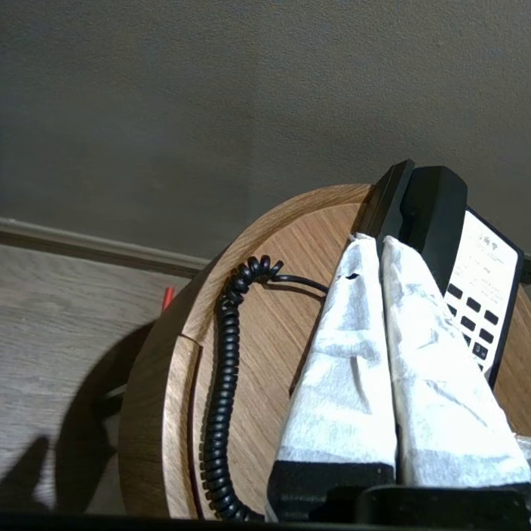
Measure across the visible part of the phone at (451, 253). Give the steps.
Real size ≈ 16.4 cm
Opposite edges: (383, 175), (509, 320)
Size in pixels = √((509 − 383)² + (320 − 175)²) = 192 px
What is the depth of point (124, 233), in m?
0.780
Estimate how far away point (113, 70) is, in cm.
44.1
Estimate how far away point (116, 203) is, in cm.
68.5
